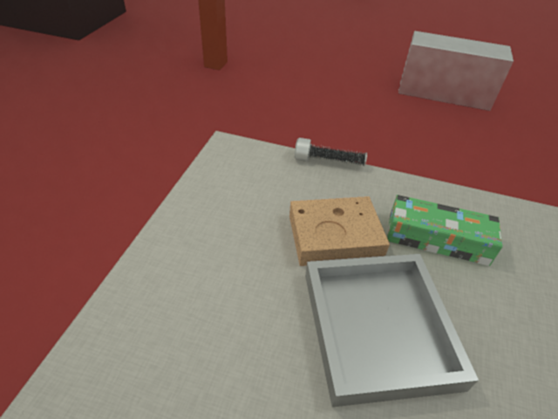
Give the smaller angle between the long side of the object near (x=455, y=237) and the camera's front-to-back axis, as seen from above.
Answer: About 76 degrees.
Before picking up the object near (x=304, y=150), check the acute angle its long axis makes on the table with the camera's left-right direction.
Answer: About 11 degrees.
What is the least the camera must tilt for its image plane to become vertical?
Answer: About 45 degrees.
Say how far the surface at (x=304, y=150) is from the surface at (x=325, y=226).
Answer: About 142 millimeters.
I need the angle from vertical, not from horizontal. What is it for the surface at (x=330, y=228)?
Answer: About 89 degrees.
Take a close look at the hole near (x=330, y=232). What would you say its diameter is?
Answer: About 35 millimeters.
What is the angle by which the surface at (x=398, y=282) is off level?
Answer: About 0 degrees.
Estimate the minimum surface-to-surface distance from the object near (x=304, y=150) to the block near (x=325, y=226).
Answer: About 78 millimeters.
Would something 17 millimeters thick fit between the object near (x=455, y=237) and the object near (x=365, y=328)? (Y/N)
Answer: Y.
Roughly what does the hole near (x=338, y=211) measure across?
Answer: About 14 millimeters.
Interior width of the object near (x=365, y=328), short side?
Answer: About 106 millimeters.
